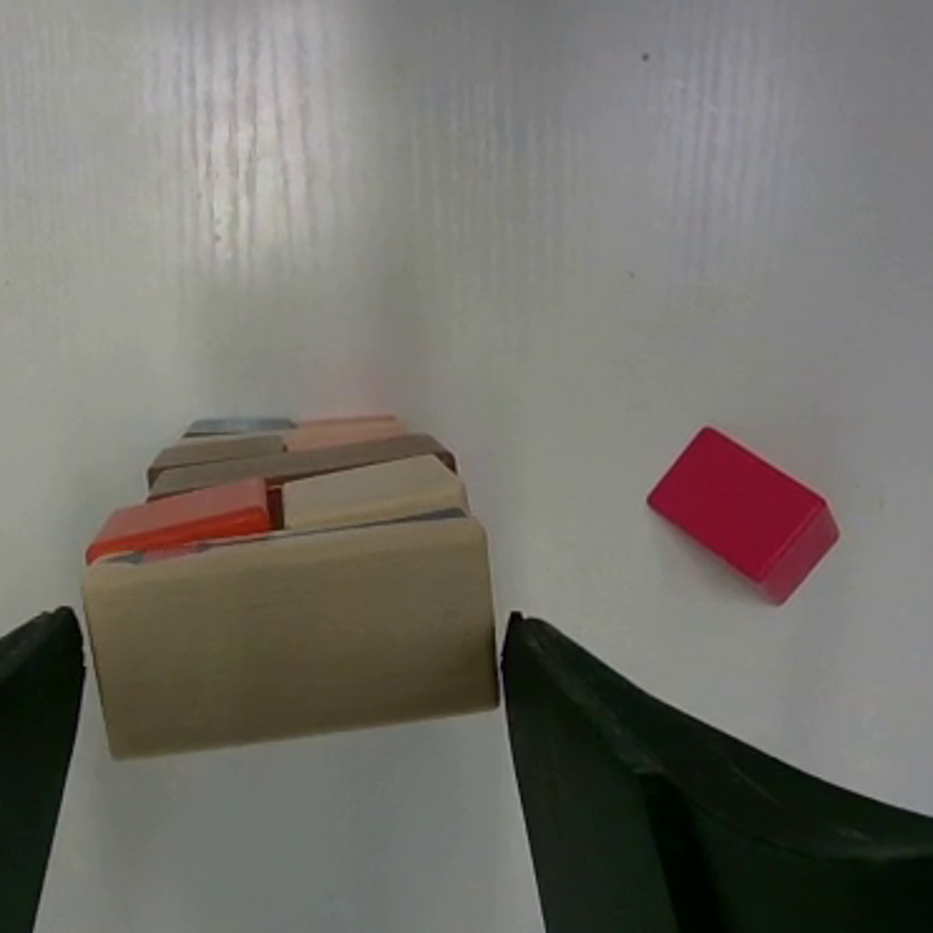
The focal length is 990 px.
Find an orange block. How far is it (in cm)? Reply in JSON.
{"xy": [232, 509], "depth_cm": 16.1}
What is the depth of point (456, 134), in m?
0.272
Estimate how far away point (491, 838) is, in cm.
32.1
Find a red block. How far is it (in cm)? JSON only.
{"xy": [763, 521], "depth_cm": 27.8}
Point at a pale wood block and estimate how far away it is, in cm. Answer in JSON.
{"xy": [287, 634], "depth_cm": 13.8}
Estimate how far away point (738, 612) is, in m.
0.308
